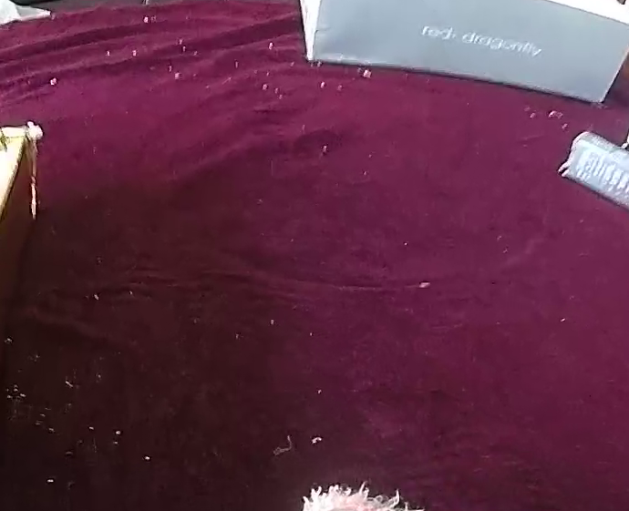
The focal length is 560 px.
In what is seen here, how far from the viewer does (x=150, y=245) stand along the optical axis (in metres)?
0.237

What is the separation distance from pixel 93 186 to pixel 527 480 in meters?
0.243

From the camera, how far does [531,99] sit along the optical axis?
462 millimetres

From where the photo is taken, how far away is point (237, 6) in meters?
0.588

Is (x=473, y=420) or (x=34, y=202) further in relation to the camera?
(x=34, y=202)

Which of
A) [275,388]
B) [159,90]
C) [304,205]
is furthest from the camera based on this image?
[159,90]

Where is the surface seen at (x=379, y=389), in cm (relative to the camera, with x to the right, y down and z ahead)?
(2.2, 4.5, 18.3)

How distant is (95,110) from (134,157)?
86mm

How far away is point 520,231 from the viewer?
27.6cm

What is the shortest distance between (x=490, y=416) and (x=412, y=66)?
1.181 ft

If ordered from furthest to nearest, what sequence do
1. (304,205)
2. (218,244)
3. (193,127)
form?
(193,127) → (304,205) → (218,244)

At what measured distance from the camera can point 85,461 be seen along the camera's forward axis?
0.151 meters

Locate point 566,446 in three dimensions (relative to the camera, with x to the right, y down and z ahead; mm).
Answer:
(86, 63, 168)

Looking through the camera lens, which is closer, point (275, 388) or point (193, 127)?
point (275, 388)

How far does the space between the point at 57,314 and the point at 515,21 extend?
1.343 feet

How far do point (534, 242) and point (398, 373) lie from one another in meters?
0.126

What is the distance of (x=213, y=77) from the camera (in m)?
0.409

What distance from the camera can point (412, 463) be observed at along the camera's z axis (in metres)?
0.160

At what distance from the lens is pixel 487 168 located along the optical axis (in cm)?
32.9

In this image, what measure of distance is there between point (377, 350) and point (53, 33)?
518 millimetres

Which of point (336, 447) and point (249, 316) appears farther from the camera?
point (249, 316)

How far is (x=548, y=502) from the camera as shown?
15.0cm

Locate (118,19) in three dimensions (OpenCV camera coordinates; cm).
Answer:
(-21.7, -26.7, 55.2)
